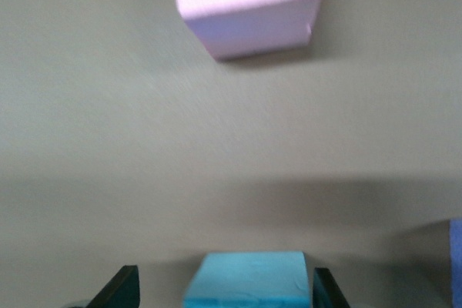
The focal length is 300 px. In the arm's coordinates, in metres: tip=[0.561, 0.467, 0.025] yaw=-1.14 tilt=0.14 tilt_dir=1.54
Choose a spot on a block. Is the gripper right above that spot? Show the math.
Block: pixel (247, 299)
Spot straight below the gripper: (228, 274)
Gap right in the image: about 0.014 m
Gap up in the image: about 0.000 m
Image right, in the arm's axes = (cos(yaw), sin(yaw)) = (cos(-1.14), sin(-1.14)) = (0.418, -0.909)
Image up, in the arm's axes = (-sin(yaw), cos(yaw)) = (0.909, 0.418)
Move = gap right * image right + gap up * image up = 0.014 * (0.418, -0.909) + 0.000 * (0.909, 0.418) = (0.006, -0.013) m
New position = tip + move = (0.561, 0.467) + (0.006, -0.013) = (0.567, 0.454) m
Distance to move = sqrt(0.006^2 + (-0.013)^2) = 0.014 m
Lined up (within 0.02 m)? 0.014 < 0.02, so yes
